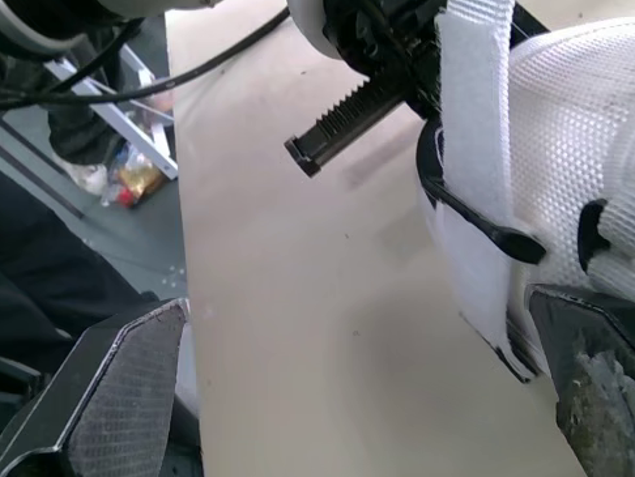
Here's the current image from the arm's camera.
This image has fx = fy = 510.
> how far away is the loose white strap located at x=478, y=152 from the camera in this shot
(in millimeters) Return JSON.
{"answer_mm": 97}
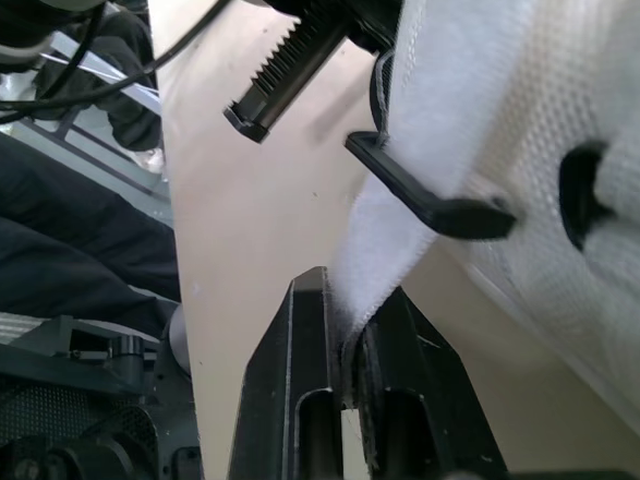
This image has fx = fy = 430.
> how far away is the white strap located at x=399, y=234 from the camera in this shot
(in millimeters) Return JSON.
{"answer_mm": 67}
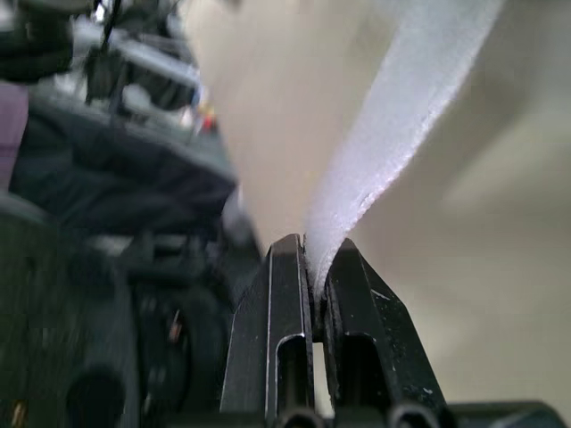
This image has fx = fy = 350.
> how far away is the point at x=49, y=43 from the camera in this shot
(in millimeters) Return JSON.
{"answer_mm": 249}
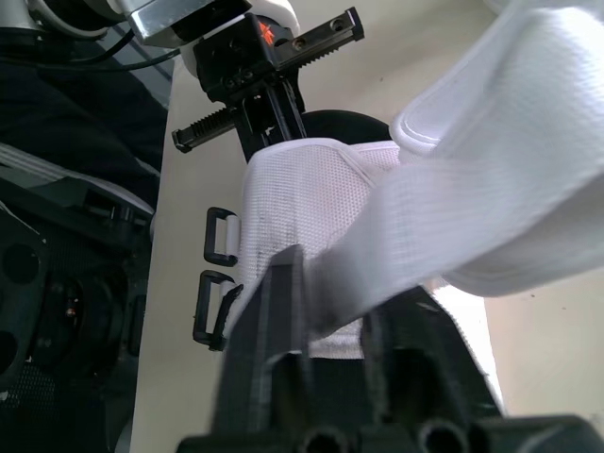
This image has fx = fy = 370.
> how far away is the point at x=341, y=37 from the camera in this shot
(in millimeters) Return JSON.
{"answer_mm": 169}
